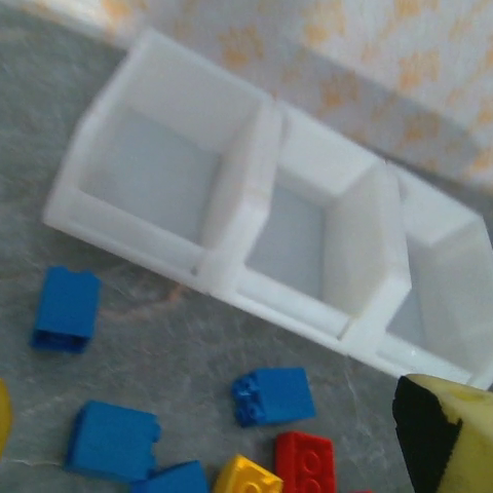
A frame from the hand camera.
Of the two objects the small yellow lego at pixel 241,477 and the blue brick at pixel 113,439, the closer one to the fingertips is the blue brick.
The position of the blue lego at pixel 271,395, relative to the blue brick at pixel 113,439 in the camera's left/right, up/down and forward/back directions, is 91mm right, 3mm up and 51mm forward.
